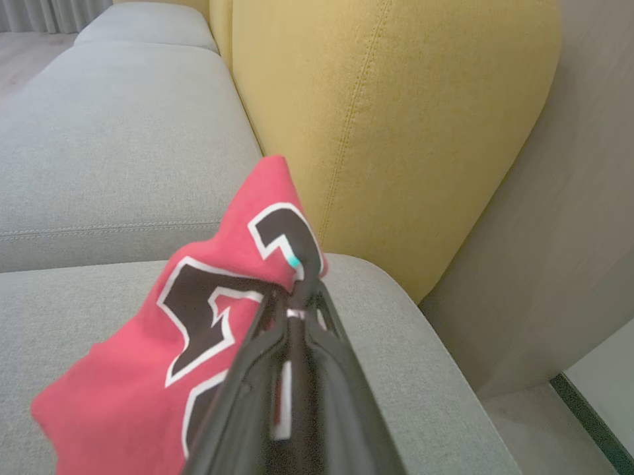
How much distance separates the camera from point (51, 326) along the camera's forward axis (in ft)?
0.84

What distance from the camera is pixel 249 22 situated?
0.89m

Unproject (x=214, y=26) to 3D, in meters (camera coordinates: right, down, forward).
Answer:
(-0.488, -1.009, 1.579)

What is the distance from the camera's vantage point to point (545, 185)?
0.48 meters

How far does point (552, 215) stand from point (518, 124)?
13.7cm

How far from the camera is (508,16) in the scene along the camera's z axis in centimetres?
37.3

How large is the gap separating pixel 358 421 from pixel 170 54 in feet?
4.14

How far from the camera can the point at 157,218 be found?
45.4cm

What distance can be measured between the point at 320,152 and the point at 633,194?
0.38 meters

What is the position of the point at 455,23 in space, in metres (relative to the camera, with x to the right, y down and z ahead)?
(0.142, -0.221, 0.358)

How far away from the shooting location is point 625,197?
40.4cm

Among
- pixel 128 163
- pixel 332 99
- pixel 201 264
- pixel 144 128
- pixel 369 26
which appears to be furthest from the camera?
pixel 144 128

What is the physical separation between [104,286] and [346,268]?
27.6 cm

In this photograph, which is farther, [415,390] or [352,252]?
[352,252]

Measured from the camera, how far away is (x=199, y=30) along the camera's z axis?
1524 millimetres

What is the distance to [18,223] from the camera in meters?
0.40

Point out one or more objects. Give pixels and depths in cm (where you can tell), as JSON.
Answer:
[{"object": "yellow backrest cushion", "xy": [385, 119], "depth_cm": 39.7}, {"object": "garment", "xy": [160, 369]}]

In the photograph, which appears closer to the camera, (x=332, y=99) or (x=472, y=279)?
(x=332, y=99)
